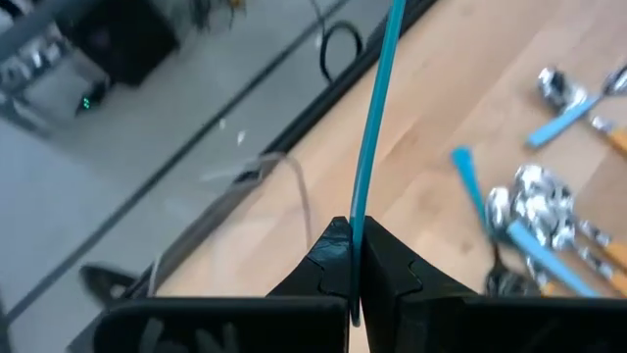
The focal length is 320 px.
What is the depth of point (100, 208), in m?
1.716
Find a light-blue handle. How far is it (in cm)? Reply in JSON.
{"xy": [545, 133], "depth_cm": 35.0}
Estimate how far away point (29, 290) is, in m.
1.581
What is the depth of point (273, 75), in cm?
181.6
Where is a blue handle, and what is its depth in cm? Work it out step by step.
Position in the image: (460, 155)
Edge pixels: (458, 147), (484, 224)
Span in pixels = sqrt((484 - 458)^2 + (224 - 147)^2) = 81 px
Real span: about 9.5 cm
Depth = focal length * real span / span in pixels = 320 * 9.5 / 81 = 37.5 cm
